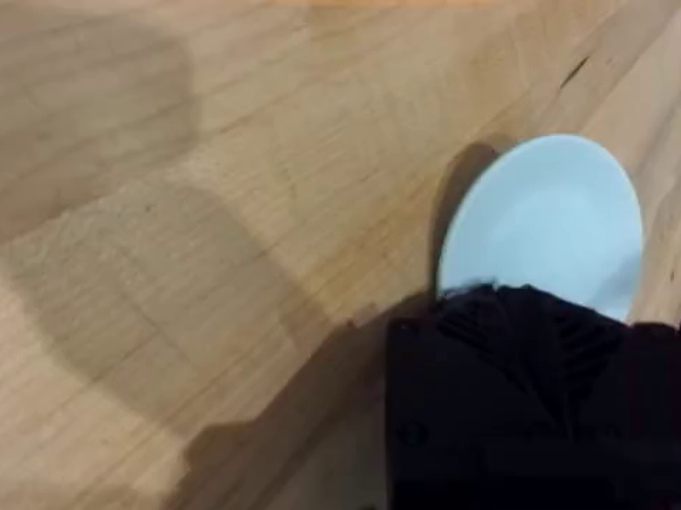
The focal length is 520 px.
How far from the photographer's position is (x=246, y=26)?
128mm

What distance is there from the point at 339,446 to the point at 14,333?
3.78 inches

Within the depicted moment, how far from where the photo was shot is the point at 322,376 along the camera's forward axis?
0.498 feet

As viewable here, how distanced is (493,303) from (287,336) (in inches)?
2.83

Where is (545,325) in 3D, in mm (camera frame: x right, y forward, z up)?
(64, 158, -22)

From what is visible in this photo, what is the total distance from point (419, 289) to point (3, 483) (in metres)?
0.122

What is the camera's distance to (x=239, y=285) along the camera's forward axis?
129 mm

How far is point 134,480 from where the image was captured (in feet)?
0.369

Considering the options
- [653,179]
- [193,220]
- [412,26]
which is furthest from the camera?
[653,179]

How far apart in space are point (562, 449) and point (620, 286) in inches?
5.12

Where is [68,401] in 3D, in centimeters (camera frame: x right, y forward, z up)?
(-5.2, 10.3, -2.8)

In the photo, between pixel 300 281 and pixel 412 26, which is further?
pixel 412 26

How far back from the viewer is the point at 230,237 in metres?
0.127

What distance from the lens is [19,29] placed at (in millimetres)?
95

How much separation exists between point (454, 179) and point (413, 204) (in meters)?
0.020

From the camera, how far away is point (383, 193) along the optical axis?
0.553 ft

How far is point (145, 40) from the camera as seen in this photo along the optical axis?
110 millimetres

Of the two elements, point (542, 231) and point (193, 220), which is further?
point (542, 231)

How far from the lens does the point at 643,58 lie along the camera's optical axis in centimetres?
39.4

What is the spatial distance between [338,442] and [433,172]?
0.098 meters

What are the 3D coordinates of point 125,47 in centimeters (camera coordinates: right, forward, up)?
(-4.3, 10.8, 4.2)

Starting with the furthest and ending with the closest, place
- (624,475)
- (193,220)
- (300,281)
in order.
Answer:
(300,281) > (193,220) > (624,475)

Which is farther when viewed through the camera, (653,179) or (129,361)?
(653,179)
